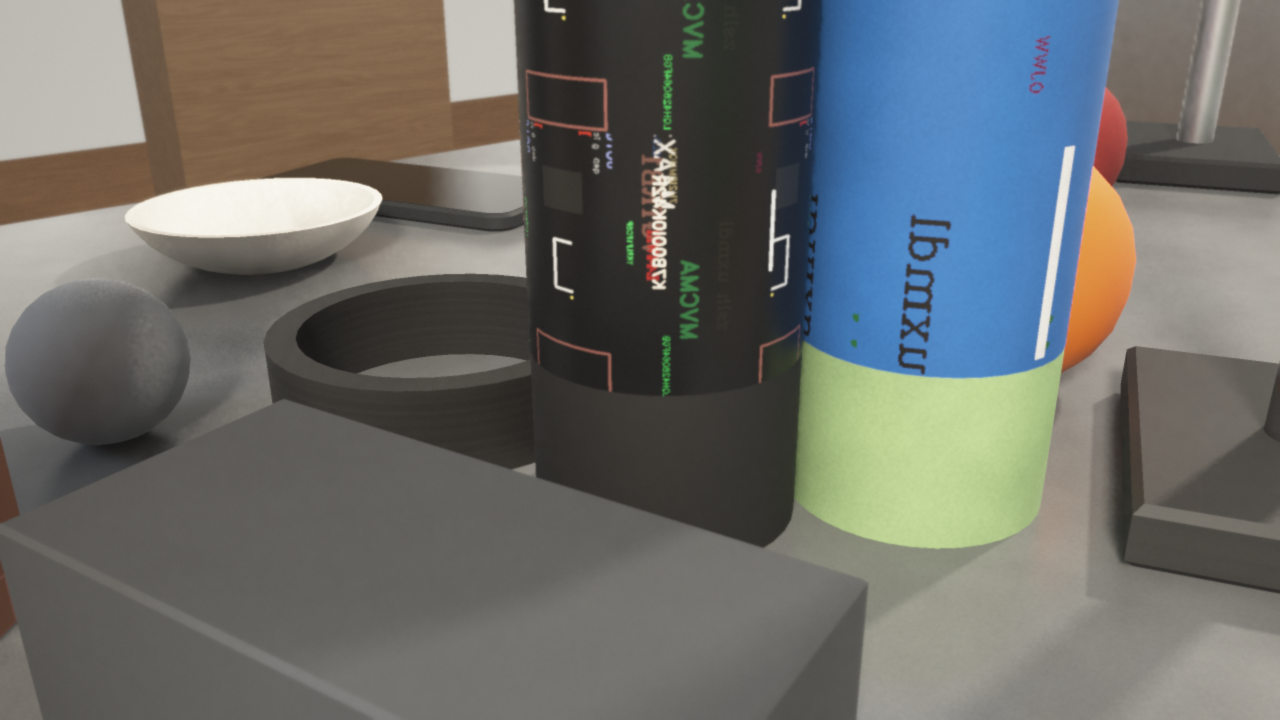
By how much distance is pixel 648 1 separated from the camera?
0.602 ft

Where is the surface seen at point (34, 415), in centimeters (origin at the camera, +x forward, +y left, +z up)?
(26.4, 14.8, -1.4)

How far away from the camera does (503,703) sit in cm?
12.8

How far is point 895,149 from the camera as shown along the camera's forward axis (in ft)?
0.675

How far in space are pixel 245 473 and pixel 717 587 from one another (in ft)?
0.278

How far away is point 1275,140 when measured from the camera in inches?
111.72

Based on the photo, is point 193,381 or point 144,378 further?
point 193,381

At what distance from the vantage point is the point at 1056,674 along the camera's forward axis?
19.4cm

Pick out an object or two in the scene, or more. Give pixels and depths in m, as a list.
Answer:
- phone (429,192): 0.511 m
- ball (97,361): 0.259 m

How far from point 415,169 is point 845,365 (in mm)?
381

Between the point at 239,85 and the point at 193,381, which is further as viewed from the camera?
the point at 239,85

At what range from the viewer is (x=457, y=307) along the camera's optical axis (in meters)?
0.334

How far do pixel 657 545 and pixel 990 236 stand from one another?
3.74 inches

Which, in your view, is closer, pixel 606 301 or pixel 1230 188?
pixel 606 301

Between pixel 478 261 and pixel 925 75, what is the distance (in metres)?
0.264

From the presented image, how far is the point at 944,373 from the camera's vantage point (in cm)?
21.8

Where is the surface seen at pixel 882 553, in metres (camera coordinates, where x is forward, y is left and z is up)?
(0.232, -0.052, -0.042)

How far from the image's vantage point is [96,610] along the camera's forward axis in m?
0.157
